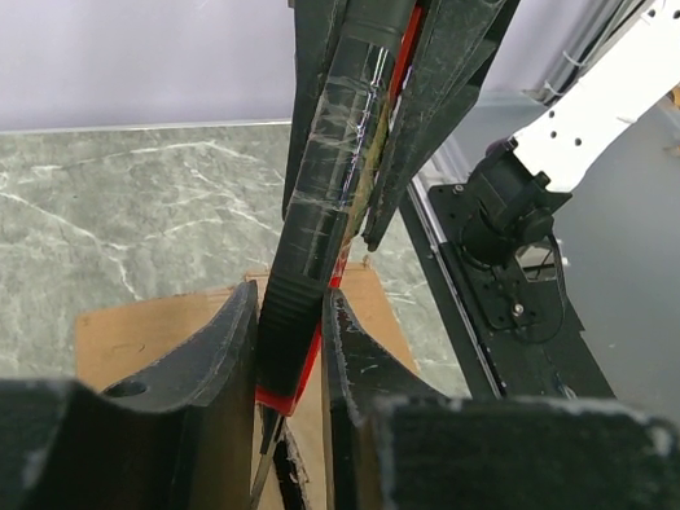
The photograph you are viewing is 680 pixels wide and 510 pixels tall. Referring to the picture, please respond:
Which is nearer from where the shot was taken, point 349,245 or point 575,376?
point 349,245

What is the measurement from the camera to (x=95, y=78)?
1.965ft

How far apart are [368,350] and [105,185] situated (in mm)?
547

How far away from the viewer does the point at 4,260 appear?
0.49 meters

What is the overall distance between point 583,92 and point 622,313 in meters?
0.28

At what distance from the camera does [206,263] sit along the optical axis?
53.0cm

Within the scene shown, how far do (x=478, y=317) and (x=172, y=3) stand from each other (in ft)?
1.59

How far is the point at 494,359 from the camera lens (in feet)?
1.74

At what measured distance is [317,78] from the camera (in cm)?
13.7

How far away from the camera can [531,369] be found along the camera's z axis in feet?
1.74

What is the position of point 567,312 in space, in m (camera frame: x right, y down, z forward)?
(0.254, 0.064, 0.580)

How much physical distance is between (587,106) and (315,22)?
14.91 inches

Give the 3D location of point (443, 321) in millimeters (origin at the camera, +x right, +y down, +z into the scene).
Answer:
(110, 71, 548)

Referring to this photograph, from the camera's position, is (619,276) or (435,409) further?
(619,276)

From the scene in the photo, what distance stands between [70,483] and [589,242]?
0.70m

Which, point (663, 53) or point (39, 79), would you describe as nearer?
point (663, 53)

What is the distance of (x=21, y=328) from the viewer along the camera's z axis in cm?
45.4

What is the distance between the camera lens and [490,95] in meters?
0.79

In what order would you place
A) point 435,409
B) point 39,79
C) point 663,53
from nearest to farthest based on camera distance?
1. point 435,409
2. point 663,53
3. point 39,79

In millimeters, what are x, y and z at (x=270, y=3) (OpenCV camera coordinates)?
(-82, -296, 581)

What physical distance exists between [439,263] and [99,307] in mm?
367

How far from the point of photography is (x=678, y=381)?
558 millimetres

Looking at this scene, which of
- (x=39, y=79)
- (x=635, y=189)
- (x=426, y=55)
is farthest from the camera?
(x=635, y=189)
